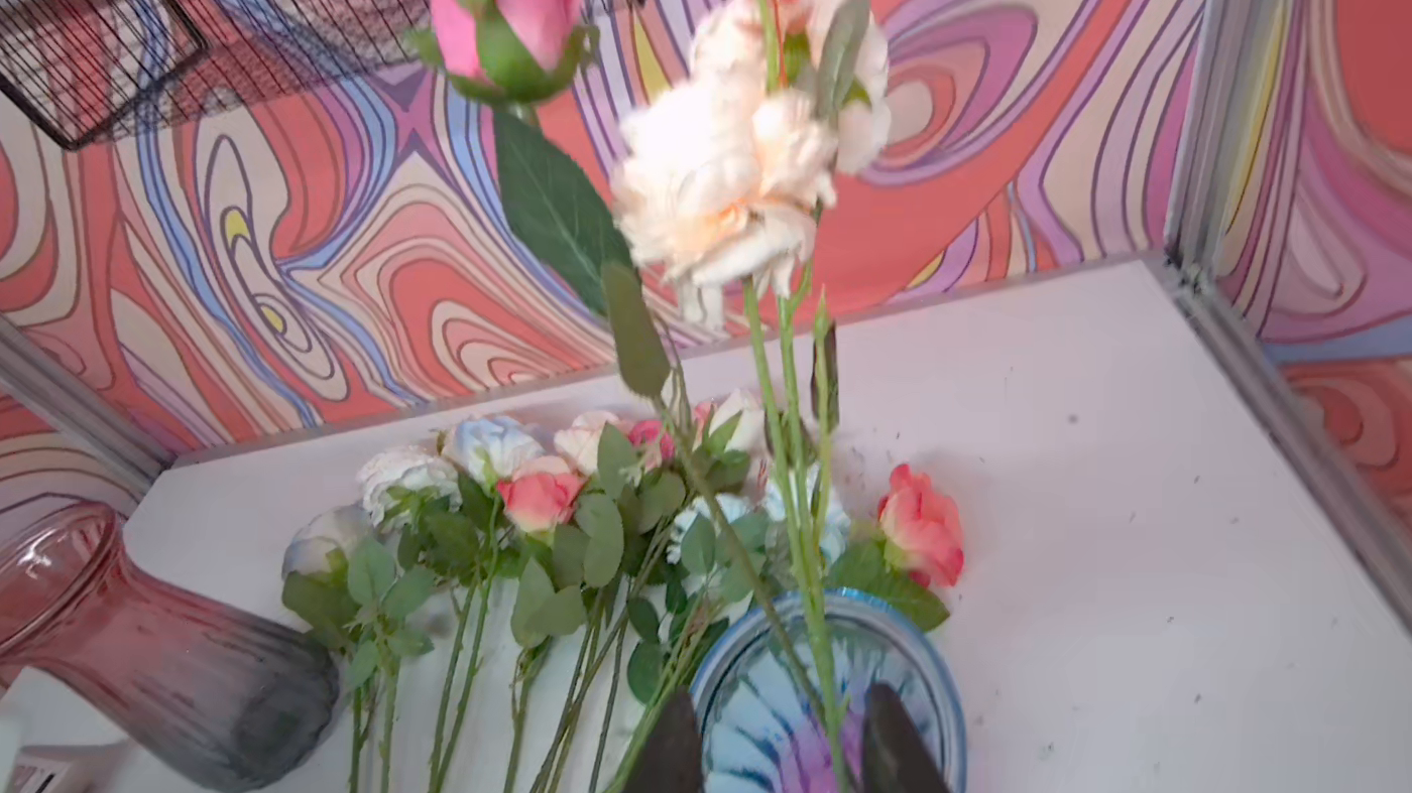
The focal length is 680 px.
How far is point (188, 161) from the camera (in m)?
0.61
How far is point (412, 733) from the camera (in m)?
0.50
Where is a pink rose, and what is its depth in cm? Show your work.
Pixel: (918, 512)
Endpoints: (915, 474), (925, 584)
Apparent size = sqrt((925 - 915)^2 + (584 - 474)^2) = 110 px
Real size: about 7.3 cm
Depth = focal length * real size / apparent size = 680 * 7.3 / 110 = 45.1 cm
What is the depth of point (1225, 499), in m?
0.48
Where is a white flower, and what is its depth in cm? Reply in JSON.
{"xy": [575, 441], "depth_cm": 59.7}
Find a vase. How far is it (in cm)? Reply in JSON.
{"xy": [218, 684], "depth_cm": 45.6}
